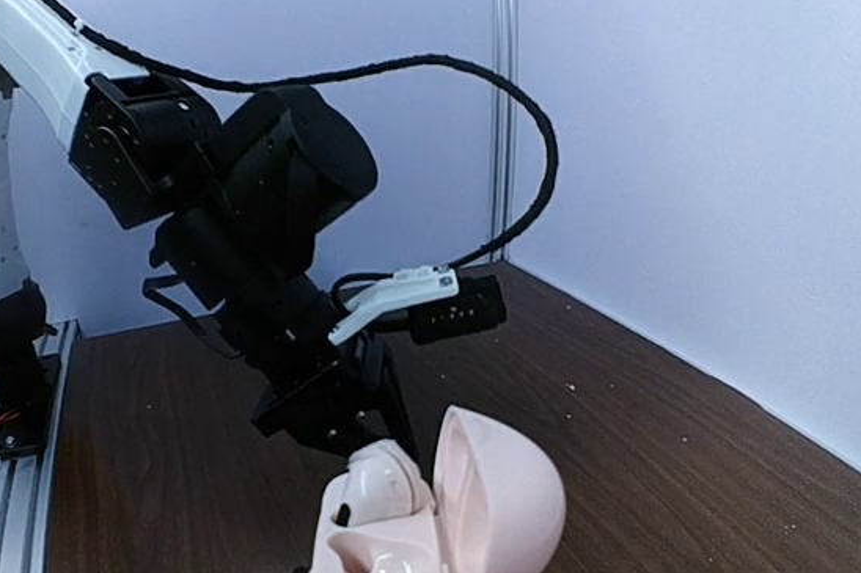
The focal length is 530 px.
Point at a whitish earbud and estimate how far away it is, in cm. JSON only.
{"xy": [382, 482], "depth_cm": 8.6}
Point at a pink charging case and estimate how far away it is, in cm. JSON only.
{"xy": [483, 534], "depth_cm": 6.6}
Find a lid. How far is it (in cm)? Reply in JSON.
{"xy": [497, 487], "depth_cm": 7.0}
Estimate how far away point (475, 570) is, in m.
0.065
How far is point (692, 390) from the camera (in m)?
0.521
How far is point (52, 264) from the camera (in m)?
0.670
